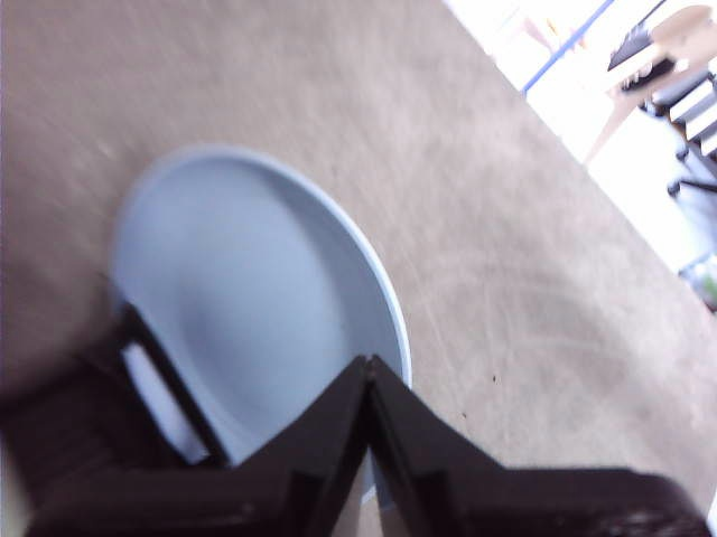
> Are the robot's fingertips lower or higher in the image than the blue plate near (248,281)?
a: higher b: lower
b
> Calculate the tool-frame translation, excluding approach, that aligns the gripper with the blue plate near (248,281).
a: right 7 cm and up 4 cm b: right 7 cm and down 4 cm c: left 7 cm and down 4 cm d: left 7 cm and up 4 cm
c
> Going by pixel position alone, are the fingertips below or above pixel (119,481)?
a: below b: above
b
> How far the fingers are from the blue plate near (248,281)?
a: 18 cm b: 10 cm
a
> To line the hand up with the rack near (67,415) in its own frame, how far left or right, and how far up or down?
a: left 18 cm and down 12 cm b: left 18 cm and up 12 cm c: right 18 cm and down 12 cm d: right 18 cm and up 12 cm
a
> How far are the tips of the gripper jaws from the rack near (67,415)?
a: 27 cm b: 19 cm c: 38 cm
a
